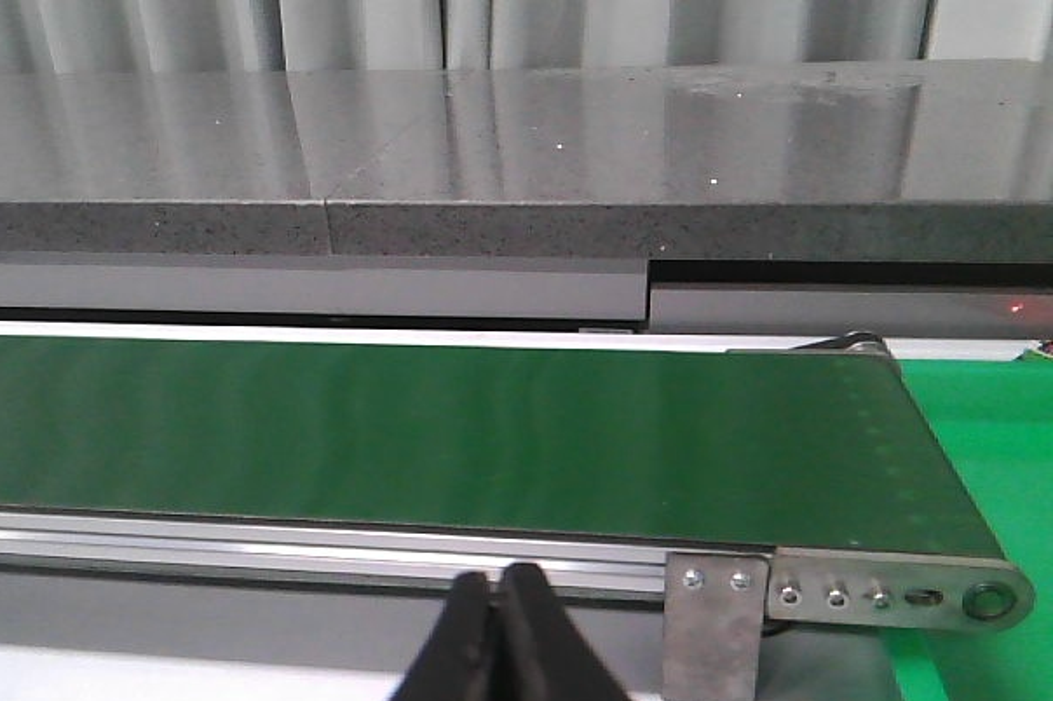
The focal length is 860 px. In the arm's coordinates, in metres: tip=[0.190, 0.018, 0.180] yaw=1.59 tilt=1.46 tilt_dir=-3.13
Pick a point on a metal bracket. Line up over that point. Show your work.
Metal bracket: at (715, 626)
Going straight down, the gripper lands: below the picture
Gap right in the picture ≈ 0.073 m
Gap up in the picture ≈ 0.142 m
Picture right, in the arm's axes = (cos(yaw), sin(yaw)) = (cos(1.59), sin(1.59)) = (-0.019, 1.000)
Picture up, in the arm's axes = (-sin(yaw), cos(yaw)) = (-1.000, -0.019)
Move = gap right * picture right + gap up * picture up = 0.073 * (-0.019, 1.000) + 0.142 * (-1.000, -0.019) = (-0.143, 0.070) m
Target = tip + move = (0.190, 0.018) + (-0.143, 0.070) = (0.047, 0.088) m
Length of the move = sqrt((-0.143)^2 + 0.070^2) = 0.159 m
Lined up before moving (within 0.02 m)? 0.159 >= 0.02, so no
